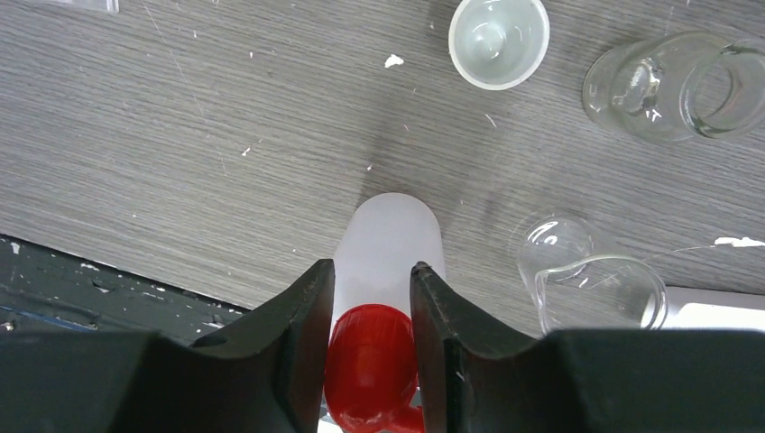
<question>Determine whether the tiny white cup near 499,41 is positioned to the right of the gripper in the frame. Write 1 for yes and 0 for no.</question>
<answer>1</answer>
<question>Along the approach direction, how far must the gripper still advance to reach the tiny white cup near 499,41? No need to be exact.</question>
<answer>about 5 in</answer>
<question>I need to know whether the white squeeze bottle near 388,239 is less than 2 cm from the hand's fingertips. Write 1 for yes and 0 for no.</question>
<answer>0</answer>
